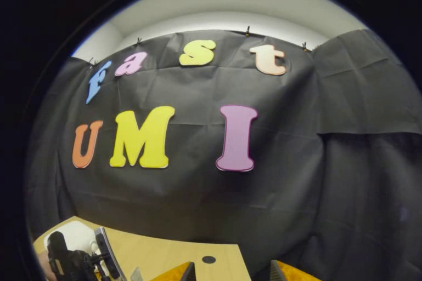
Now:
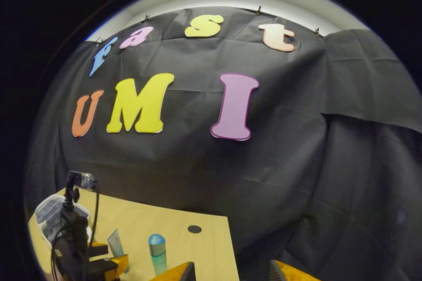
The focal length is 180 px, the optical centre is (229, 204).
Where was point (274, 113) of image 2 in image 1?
[273, 140]
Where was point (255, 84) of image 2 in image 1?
[254, 113]
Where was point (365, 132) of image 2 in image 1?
[361, 145]
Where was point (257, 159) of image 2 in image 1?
[262, 187]
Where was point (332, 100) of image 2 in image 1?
[326, 119]
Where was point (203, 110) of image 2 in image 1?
[206, 143]
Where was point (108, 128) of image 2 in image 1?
[112, 162]
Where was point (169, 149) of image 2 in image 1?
[177, 184]
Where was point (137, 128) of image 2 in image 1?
[142, 164]
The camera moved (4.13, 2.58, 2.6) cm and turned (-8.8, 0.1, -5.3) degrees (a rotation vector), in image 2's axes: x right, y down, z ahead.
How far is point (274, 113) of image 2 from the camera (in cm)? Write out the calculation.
In image 1: (273, 140)
Lens distortion: too large to triangulate
Depth by eye ≈ 70.4 cm
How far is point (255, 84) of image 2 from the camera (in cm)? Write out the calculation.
In image 1: (254, 113)
Lens distortion: too large to triangulate
Depth by eye ≈ 61.9 cm
